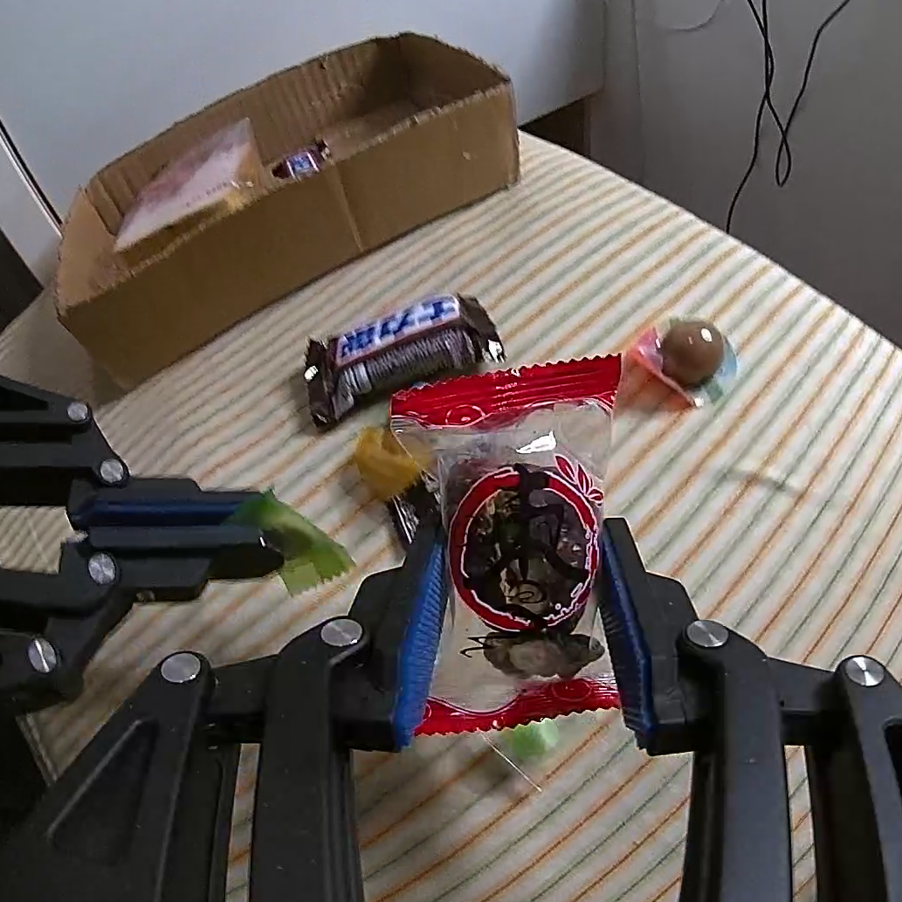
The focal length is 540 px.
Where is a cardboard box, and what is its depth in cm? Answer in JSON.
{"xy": [305, 218], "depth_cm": 22.4}
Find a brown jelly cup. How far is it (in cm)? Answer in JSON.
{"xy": [692, 355], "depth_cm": 19.9}
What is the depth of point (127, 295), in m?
0.188
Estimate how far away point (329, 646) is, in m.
0.072
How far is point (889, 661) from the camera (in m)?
0.135
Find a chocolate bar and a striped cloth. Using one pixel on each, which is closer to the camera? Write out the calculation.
Chocolate bar: pixel (395, 355), depth ≈ 20.3 cm
Striped cloth: pixel (863, 455), depth ≈ 18.1 cm
Compare the depths: 18.1 < 20.3
Answer: striped cloth
